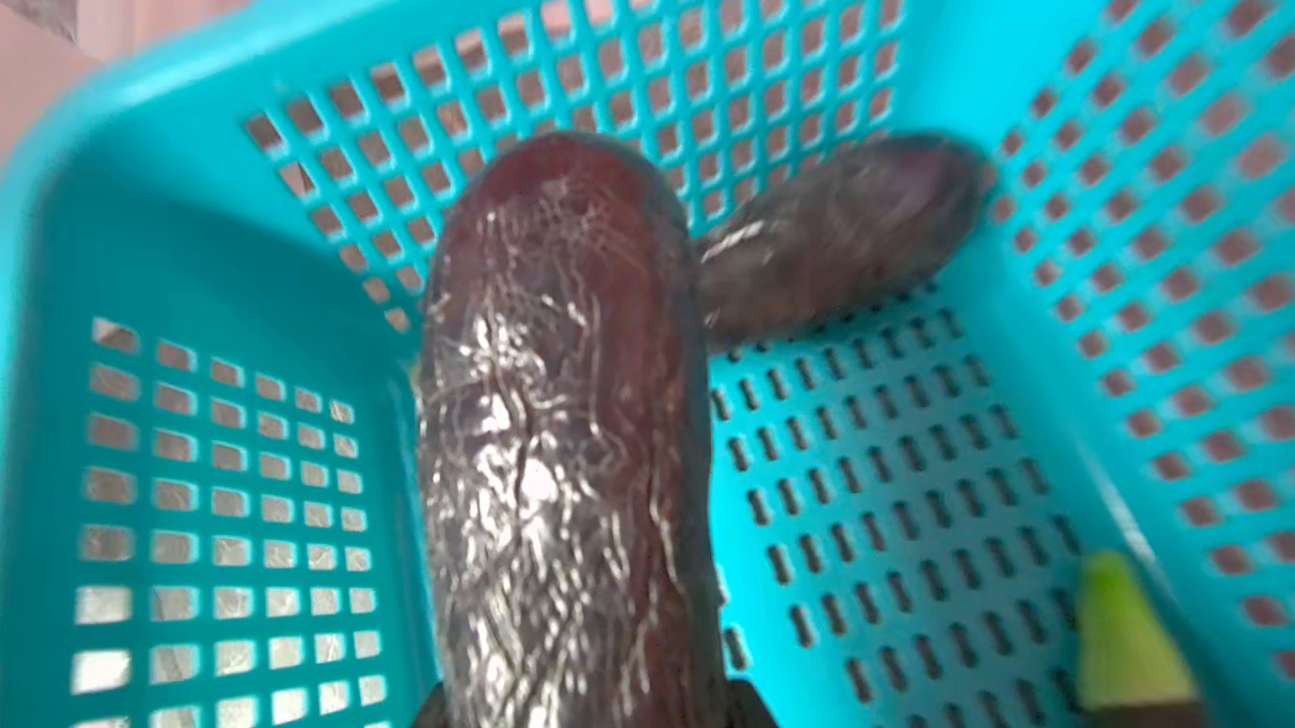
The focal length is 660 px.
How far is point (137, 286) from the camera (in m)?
0.156
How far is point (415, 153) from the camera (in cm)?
17.8
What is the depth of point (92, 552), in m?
0.128
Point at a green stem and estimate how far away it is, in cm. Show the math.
Pixel: (1134, 636)
Endpoints: (1118, 553), (1138, 707)
Span in pixels = √((1138 − 1118)² + (707 − 553)²) = 155 px
Physical span ≈ 3.5 cm
Distance from the camera = focal length × physical span / span in pixels = 660 × 3.5 / 155 = 14.9 cm
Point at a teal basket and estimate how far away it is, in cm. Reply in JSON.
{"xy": [1292, 280], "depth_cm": 12.8}
